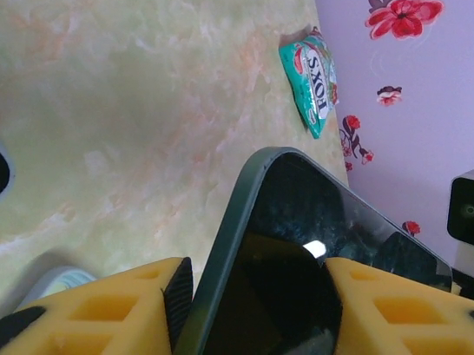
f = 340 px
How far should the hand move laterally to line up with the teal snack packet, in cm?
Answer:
7cm to the right
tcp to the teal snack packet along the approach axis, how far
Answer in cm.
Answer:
Approximately 38cm
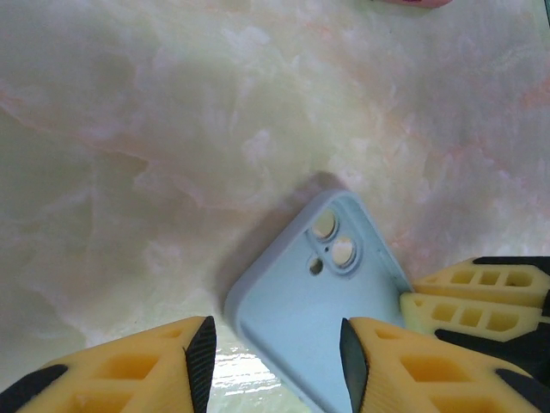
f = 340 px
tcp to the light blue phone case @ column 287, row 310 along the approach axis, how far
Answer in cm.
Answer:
Approximately 3cm
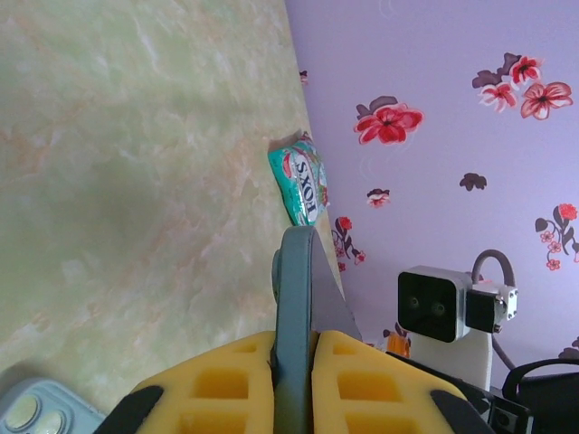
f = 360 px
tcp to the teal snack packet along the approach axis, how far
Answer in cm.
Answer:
Approximately 39cm
